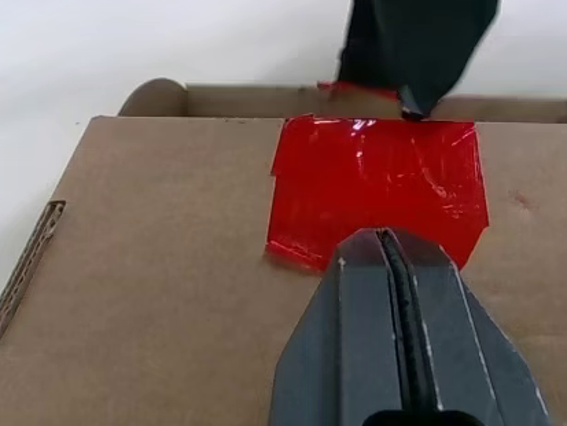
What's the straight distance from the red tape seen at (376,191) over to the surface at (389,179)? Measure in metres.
Around 0.004 metres, point to point.
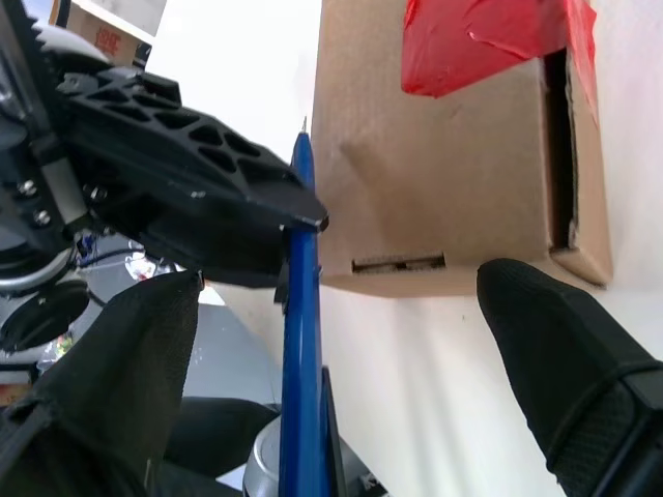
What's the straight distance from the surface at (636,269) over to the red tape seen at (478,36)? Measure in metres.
Around 0.087 metres, point to point.
